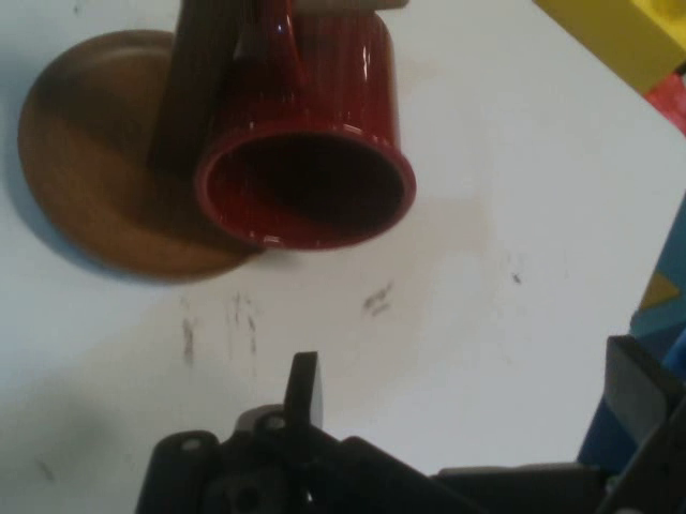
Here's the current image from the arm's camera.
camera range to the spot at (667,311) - 1105mm
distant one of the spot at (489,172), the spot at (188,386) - the spot at (489,172)
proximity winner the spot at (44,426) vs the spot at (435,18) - the spot at (44,426)
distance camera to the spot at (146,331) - 328mm
